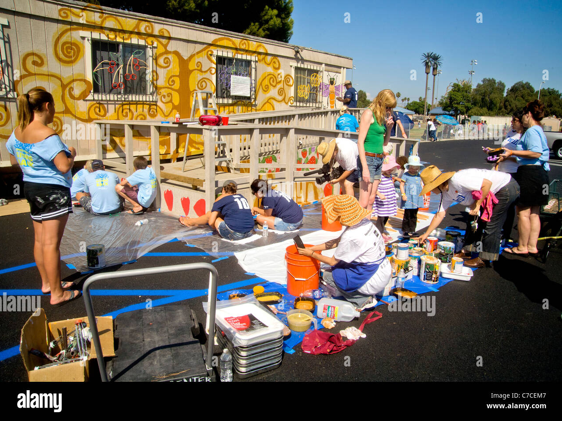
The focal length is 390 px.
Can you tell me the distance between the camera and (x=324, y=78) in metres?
15.2

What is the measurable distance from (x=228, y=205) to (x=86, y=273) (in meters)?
2.20

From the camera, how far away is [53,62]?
8.25 m

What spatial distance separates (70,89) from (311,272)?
24.3 ft

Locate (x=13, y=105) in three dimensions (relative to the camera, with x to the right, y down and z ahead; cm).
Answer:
(-543, -215, 788)

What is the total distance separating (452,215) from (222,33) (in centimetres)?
784

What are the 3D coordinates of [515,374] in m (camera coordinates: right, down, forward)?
(1.89, 1.32, 3.11)

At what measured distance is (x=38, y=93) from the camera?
3.70 meters

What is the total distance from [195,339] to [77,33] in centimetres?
824

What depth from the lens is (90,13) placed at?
8592mm

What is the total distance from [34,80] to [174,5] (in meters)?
13.1

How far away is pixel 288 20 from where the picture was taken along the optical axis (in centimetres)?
2373

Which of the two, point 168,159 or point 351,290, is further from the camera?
point 168,159

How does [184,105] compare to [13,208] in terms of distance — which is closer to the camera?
[13,208]

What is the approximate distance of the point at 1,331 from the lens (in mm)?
3536

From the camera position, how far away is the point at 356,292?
4.07m

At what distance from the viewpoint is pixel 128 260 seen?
17.2ft

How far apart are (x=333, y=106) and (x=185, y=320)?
13999 mm

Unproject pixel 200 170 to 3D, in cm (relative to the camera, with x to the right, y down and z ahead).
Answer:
(-169, -84, 810)

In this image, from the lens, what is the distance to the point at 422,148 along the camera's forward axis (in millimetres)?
23501

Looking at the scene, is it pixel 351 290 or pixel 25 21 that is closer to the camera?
pixel 351 290
